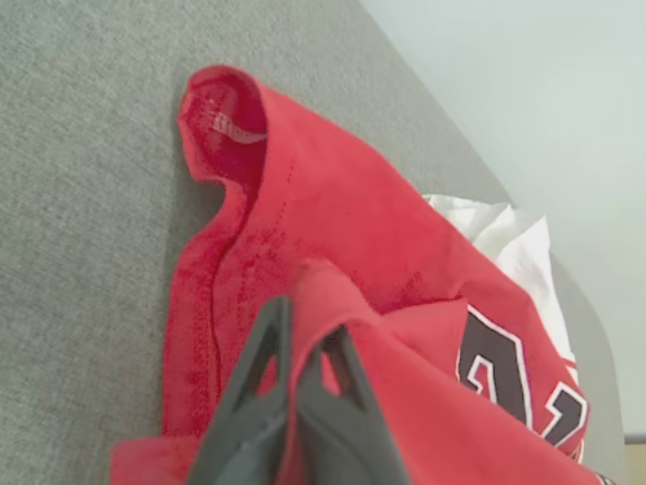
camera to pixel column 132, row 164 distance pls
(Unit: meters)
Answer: approximately 0.196 meters
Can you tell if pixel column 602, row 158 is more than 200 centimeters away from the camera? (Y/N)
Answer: N
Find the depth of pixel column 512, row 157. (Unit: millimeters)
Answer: approximately 710 millimeters
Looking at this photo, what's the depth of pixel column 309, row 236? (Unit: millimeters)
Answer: approximately 229 millimeters
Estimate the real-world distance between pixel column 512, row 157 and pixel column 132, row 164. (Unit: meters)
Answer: approximately 0.584 meters
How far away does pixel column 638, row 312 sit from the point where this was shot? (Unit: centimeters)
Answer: approximately 92.8 centimeters
